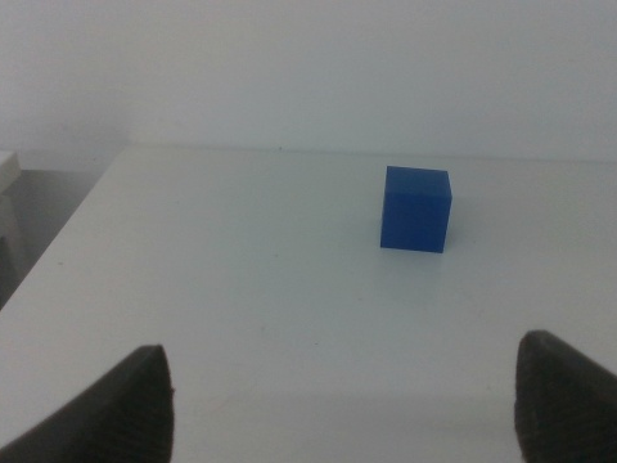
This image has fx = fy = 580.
The surface at (x=282, y=297) lies at roughly 41.4 cm from the camera.
The camera is separated from the surface at (x=576, y=426) by 9.1 cm.
The estimated depth of the surface at (x=332, y=161) from the camera is 62.4 cm.
In this image, the depth of the surface at (x=545, y=82) is roughly 58.9 cm.
The z-distance from the camera to the surface at (x=411, y=189) is 44.2 cm.
From the viewpoint of this photo, the surface at (x=175, y=89) is 61.7 cm away.
